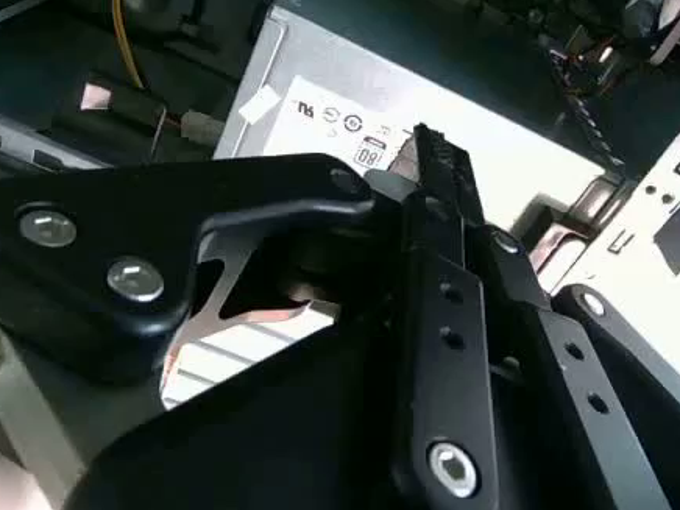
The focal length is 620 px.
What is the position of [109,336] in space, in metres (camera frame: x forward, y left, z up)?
(0.071, 0.025, -0.009)

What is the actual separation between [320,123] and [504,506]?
167mm

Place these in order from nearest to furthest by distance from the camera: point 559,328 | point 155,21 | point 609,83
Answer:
1. point 559,328
2. point 609,83
3. point 155,21

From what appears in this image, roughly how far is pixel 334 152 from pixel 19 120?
11.6cm

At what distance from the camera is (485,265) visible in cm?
11.3

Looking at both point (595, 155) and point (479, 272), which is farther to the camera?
point (595, 155)

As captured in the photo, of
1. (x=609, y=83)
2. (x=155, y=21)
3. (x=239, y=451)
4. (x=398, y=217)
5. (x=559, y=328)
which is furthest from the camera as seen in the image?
(x=155, y=21)

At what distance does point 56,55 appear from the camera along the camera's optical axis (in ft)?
0.959

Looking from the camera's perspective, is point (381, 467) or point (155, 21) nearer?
point (381, 467)

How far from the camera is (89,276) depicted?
0.241 feet

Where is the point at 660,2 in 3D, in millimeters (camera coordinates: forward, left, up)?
(217, -121, 95)

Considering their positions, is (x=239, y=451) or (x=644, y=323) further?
(x=644, y=323)

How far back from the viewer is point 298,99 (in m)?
0.212

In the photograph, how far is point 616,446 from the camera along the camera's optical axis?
73mm

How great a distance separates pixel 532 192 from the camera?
0.224 meters

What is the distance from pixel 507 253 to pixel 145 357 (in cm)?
7.1

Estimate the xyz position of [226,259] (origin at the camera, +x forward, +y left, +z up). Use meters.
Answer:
(0.097, 0.017, -0.001)

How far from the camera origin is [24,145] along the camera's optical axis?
0.736 ft

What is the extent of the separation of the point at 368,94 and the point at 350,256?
112 millimetres

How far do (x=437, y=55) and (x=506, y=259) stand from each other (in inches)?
5.51

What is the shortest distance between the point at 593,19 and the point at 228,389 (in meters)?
0.297

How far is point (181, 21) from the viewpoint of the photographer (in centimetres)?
34.8

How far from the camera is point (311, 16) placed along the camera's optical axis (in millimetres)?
201
